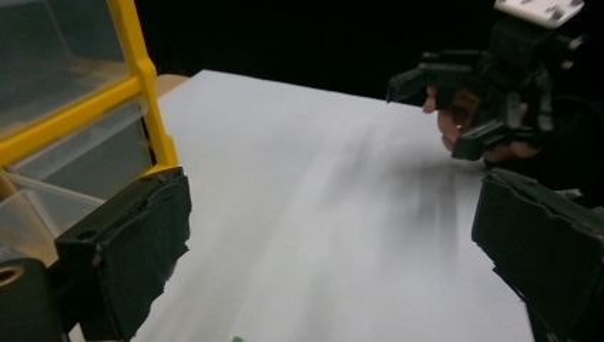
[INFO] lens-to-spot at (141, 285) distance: 7.1 cm
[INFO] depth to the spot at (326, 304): 24.0 cm
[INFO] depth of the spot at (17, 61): 18.3 cm
